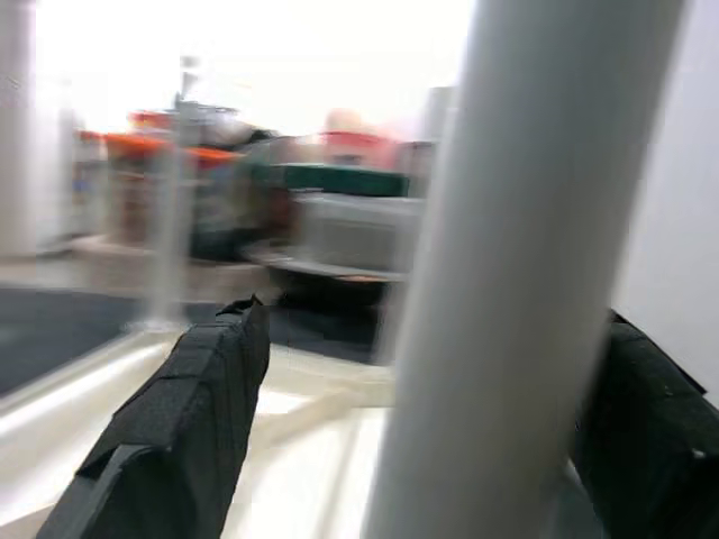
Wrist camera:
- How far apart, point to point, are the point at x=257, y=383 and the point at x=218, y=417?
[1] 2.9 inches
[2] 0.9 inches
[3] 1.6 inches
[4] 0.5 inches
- 2
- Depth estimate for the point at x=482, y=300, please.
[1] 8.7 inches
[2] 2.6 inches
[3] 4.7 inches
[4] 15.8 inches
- 2
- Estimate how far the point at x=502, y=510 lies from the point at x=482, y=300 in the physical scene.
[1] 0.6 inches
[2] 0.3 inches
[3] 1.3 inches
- 3
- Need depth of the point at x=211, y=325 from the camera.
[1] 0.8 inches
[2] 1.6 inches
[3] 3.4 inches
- 3
